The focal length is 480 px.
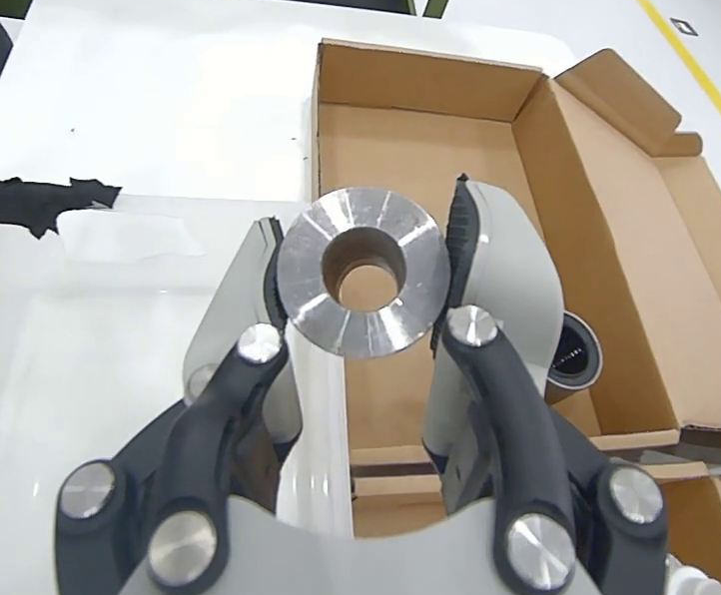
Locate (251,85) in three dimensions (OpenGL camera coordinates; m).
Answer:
(-0.105, 0.198, -0.431)

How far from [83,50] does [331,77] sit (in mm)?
228

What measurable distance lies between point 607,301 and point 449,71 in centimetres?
24.0

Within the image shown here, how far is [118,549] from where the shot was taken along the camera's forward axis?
0.238 ft

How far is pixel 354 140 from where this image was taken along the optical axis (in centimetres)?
41.9

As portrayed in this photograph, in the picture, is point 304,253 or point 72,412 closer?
point 304,253

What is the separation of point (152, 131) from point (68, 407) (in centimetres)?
22.2

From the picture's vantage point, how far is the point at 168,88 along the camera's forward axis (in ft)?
1.351

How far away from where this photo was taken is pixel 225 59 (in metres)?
0.438

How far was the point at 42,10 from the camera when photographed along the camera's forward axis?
42.5 cm

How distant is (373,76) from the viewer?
0.407 m

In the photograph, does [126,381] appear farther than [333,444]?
Yes

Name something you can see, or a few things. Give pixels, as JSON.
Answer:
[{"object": "silver ring", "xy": [360, 327]}]

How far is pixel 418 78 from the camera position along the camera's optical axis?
0.411 meters

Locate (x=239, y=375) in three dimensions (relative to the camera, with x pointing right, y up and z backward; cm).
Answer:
(-2.1, -1.3, -8.8)

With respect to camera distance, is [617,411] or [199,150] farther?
[199,150]

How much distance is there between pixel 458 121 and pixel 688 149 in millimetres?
294

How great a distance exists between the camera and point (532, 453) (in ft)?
0.237
